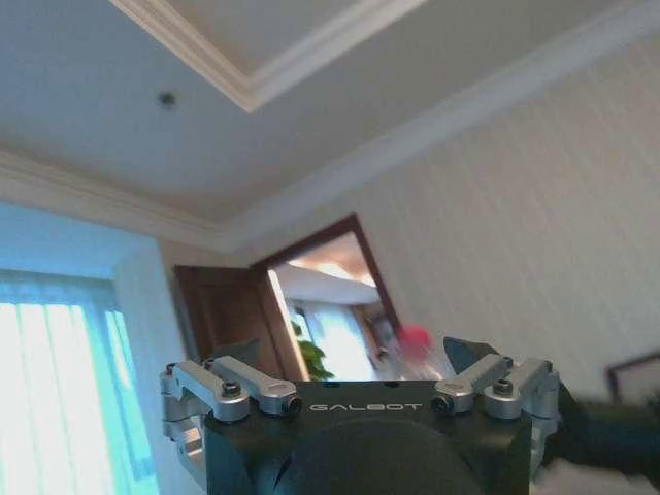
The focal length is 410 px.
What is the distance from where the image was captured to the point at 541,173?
2.359m

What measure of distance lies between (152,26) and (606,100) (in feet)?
7.686

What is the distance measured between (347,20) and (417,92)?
667 millimetres

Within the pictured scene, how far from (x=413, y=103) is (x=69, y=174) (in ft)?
6.493

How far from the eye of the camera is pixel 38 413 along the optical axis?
238.1 cm

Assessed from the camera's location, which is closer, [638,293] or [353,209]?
[638,293]

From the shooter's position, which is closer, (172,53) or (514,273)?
(172,53)

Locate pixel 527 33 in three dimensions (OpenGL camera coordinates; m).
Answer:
(1.088, 1.211, -2.229)

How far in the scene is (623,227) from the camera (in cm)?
216.3

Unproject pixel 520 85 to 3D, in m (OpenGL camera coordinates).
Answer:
(1.153, 1.017, -2.456)

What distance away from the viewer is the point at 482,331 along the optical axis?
2.402 metres

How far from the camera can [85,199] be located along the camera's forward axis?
213.7 cm

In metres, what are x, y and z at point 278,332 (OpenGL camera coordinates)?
(-0.374, -0.579, -2.922)

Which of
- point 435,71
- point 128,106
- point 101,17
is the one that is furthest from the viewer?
point 435,71

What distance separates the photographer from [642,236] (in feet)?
6.961

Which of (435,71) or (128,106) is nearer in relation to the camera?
(128,106)

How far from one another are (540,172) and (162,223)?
2.354 m

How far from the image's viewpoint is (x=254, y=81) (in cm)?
211.5

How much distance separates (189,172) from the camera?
2.435 metres

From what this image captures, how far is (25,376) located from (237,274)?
4.539ft

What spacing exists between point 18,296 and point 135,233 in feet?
3.150

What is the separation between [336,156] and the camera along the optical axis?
2.816 metres

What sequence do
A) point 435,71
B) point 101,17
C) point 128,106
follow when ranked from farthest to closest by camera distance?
point 435,71, point 128,106, point 101,17
